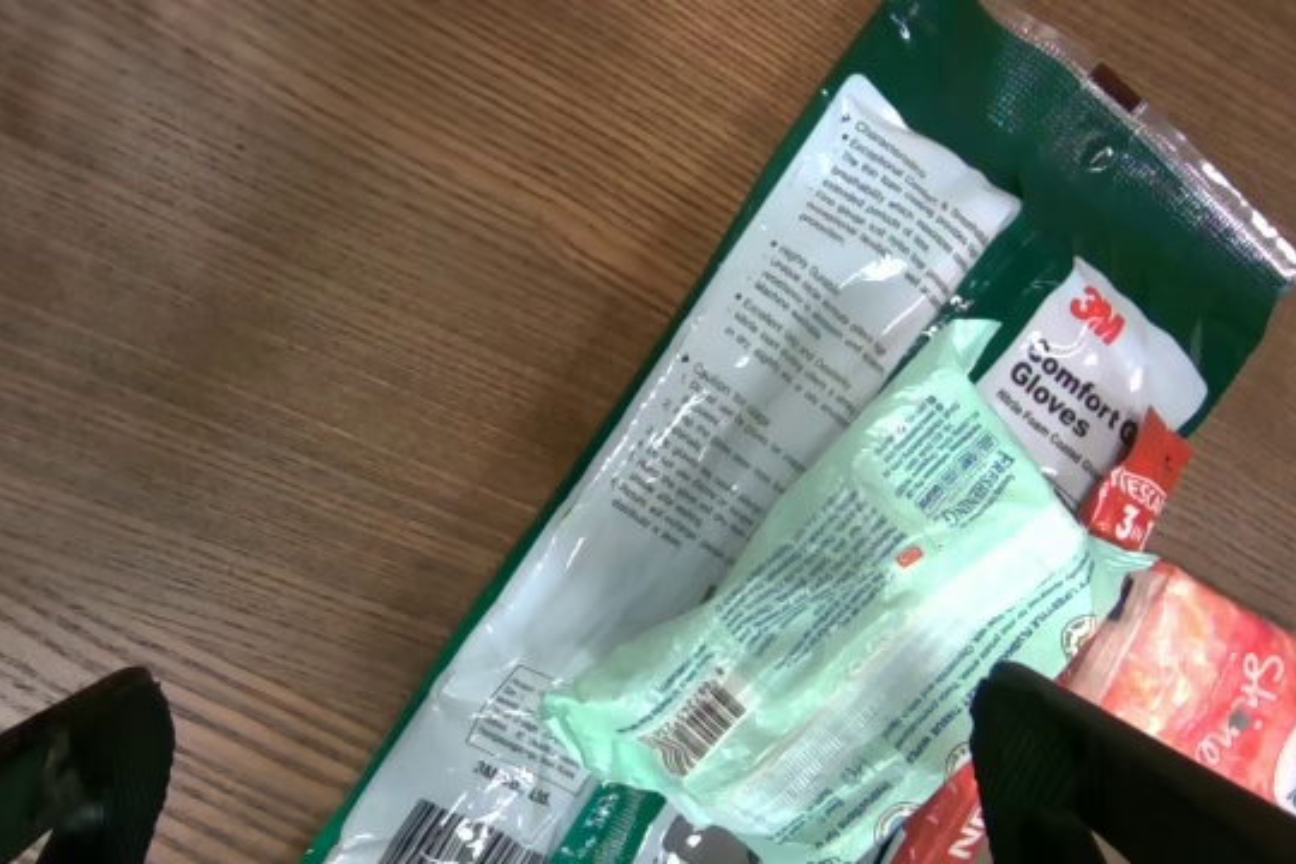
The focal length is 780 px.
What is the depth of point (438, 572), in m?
0.19
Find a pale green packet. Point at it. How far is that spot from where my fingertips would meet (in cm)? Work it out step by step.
Where the fingertips would meet: pixel (568, 710), depth ≈ 9.5 cm
Pale green packet: pixel (778, 709), depth ≈ 16.3 cm
Ahead = object depth − fingertip depth = 16.3 − 9.5 = 6.8 cm
Right of the fingertips ≈ 4.3 cm
Down from the fingertips ≈ 2.4 cm
Distance = √(ahead² + right² + down²) = √(6.8² + 4.3² + 2.4²) = 8.4 cm
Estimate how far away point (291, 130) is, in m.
0.18
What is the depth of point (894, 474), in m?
0.16
